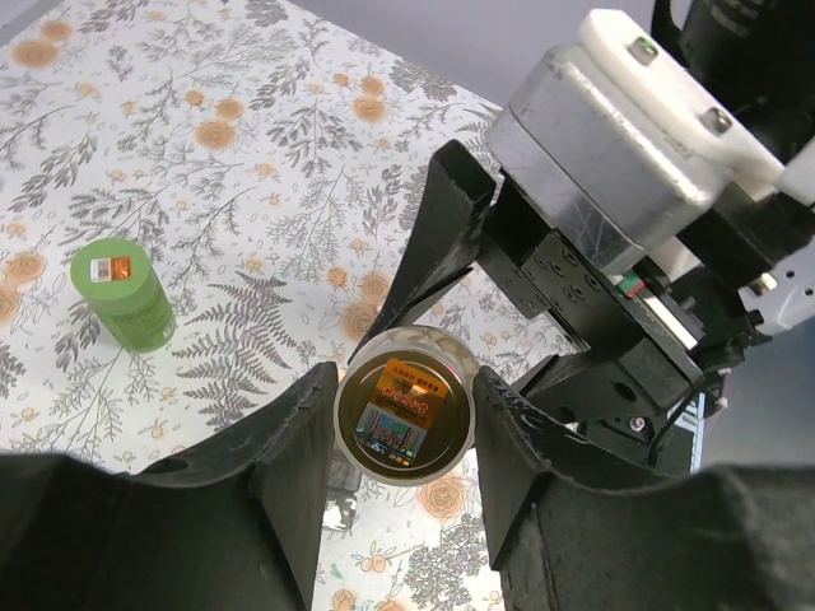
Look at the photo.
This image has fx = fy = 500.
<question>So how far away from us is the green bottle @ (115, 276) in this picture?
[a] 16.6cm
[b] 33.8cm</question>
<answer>[b]</answer>
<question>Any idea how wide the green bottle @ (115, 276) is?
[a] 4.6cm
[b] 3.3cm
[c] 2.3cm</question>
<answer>[a]</answer>
